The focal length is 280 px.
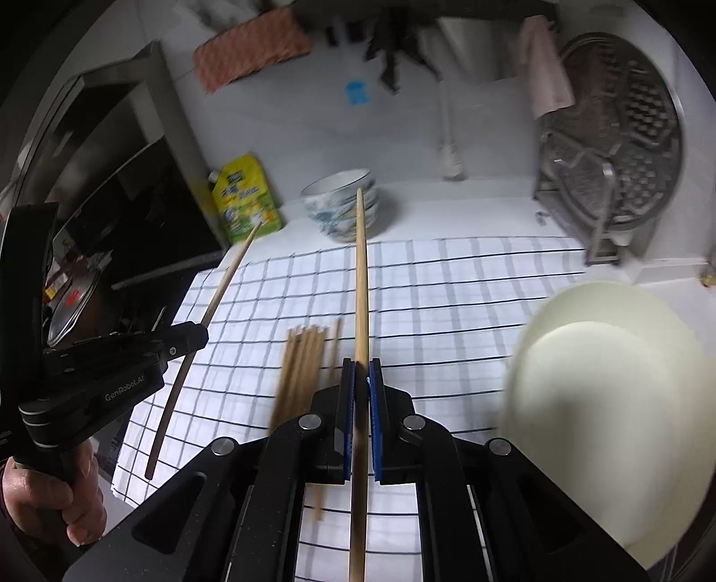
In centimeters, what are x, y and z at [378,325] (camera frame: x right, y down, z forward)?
(2.3, 2.4, 33.2)

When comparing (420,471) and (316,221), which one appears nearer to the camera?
(420,471)

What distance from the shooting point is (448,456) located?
64 millimetres

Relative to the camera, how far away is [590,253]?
30.2 centimetres

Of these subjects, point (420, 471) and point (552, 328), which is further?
point (552, 328)

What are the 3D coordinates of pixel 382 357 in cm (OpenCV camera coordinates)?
(2.5, 5.9, 30.2)

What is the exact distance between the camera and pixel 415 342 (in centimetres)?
30.6

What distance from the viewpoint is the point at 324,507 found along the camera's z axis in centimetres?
20.2

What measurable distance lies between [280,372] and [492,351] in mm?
245

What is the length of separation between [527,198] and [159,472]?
0.780 meters

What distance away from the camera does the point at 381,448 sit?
75mm

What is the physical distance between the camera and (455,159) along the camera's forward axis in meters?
0.430

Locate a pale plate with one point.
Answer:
(612, 394)

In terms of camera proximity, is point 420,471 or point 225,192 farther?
point 225,192

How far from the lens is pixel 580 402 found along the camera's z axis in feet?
0.615

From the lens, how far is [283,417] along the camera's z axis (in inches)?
10.75

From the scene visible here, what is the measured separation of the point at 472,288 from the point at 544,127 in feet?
1.176

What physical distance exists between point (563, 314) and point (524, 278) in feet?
0.362
